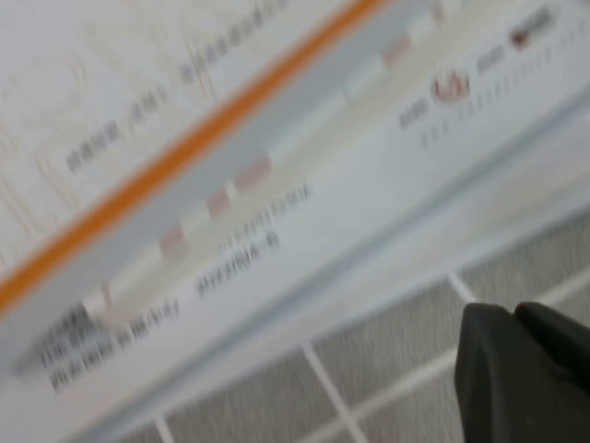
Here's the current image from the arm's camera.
* **lens-to-point at x=444, y=354 distance (mm):** 162
* **lens-to-point at x=40, y=393 distance (mm):** 164
* **lens-to-point at x=507, y=169 distance (mm):** 179
